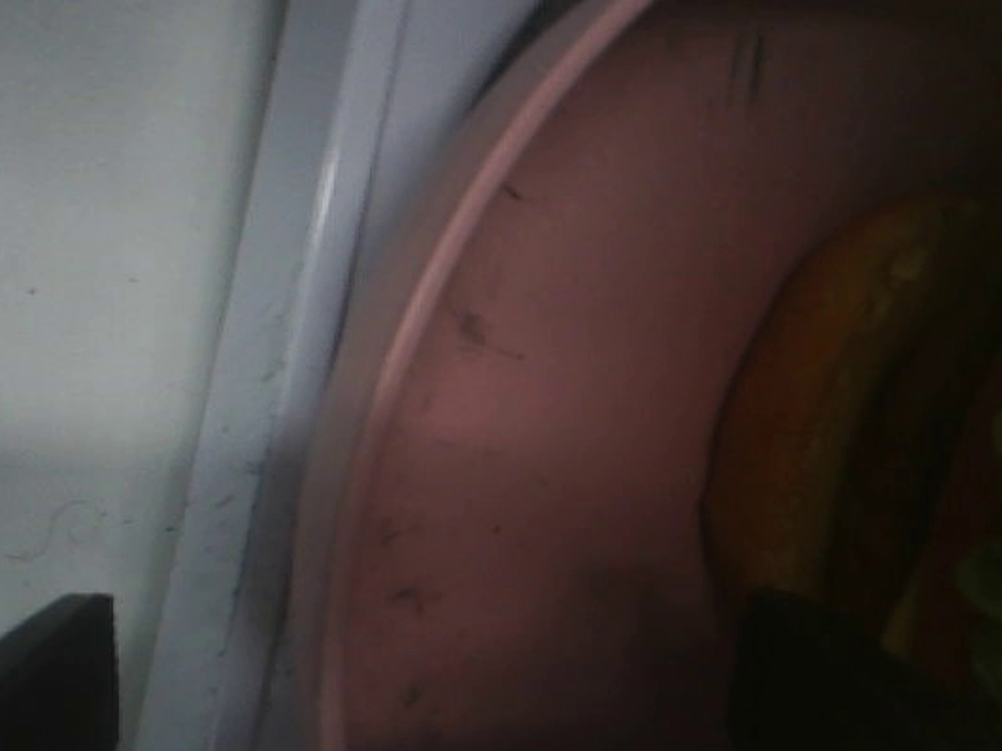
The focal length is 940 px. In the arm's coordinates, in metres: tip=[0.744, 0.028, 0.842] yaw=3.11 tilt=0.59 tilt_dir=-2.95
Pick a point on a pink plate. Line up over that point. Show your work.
Pink plate: at (512, 640)
Where the gripper would land: (289, 561)
Offset right in the picture ≈ 0.036 m
Offset up in the picture ≈ -0.019 m
Picture right, in the arm's axes = (cos(yaw), sin(yaw)) = (cos(3.11), sin(3.11)) = (-1.000, 0.032)
Picture up, in the arm's axes = (-sin(yaw), cos(yaw)) = (-0.032, -1.000)
Move = offset right × picture right + offset up × picture up = 0.036 × (-1.000, 0.032) + (-0.019) × (-0.032, -1.000) = (-0.035, 0.020) m
Target = tip + move = (0.744, 0.028) + (-0.035, 0.020) = (0.709, 0.048) m
Length of the move = √((-0.035)² + 0.020²) = 0.040 m
Lined up to begin with (within 0.02 m)? 0.040 ≥ 0.02, so no
